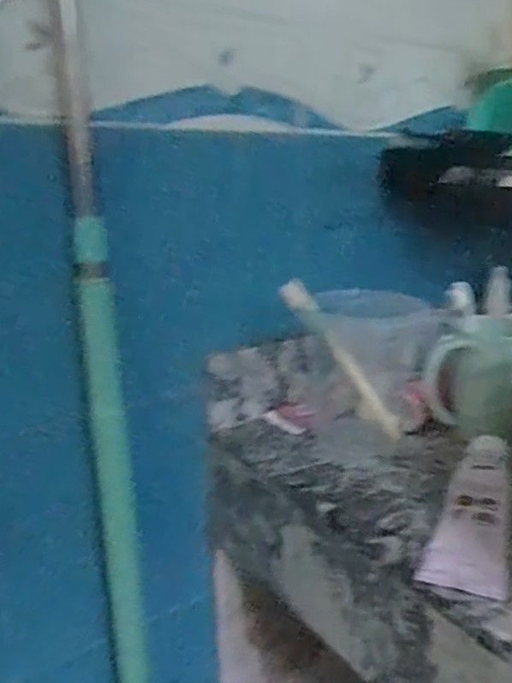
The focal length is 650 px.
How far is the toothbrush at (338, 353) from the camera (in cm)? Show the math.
Edges: (287, 283), (396, 440)
Real size parallel to the image plane ≈ 18.3 cm
Size in the image = sqrt((396 - 287)^2 + (440 - 283)^2) = 191 px
Depth = focal length * real size / size in the image = 650 * 18.3 / 191 = 62.3 cm
